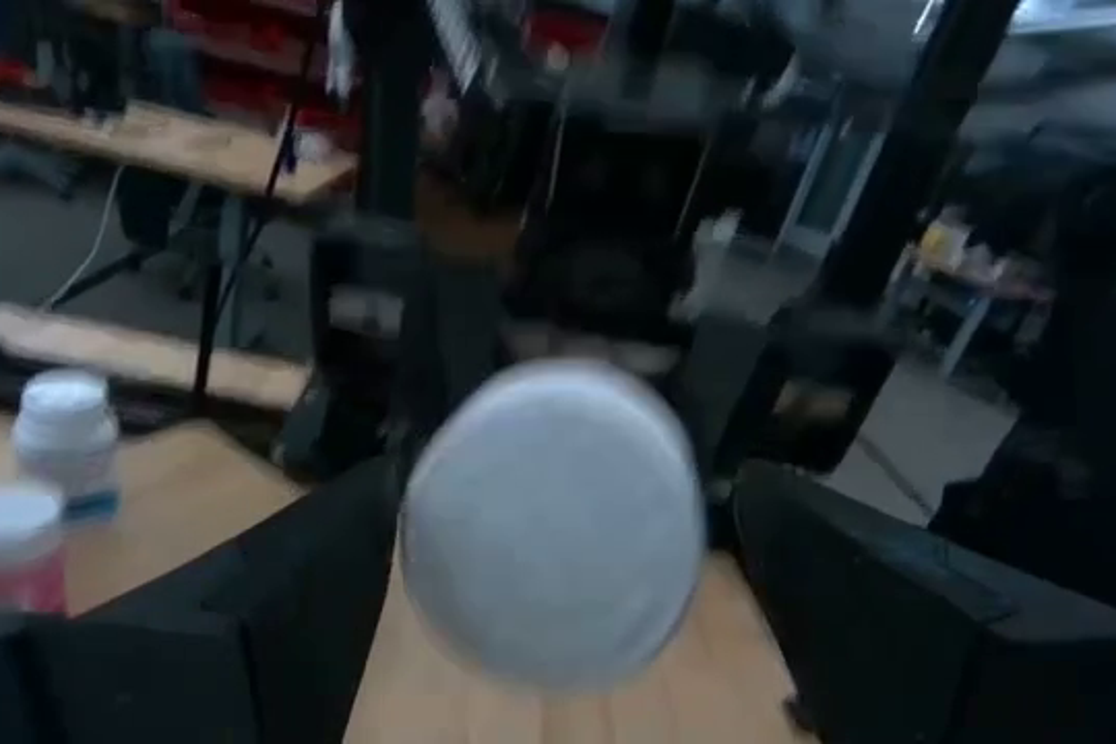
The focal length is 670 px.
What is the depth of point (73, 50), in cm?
261.4
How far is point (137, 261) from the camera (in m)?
2.922
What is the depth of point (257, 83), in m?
3.513
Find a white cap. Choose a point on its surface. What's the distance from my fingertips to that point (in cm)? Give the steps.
Where the fingertips would meet: at (581, 494), depth ≈ 11.0 cm
White cap: at (552, 536), depth ≈ 9.5 cm
Ahead = object depth − fingertip depth = 9.5 − 11.0 = -1.5 cm
Right of the fingertips ≈ -0.5 cm
Down from the fingertips ≈ 0.4 cm
Distance = √(ahead² + right² + down²) = √((-1.5)² + (-0.5)² + 0.4²) = 1.6 cm
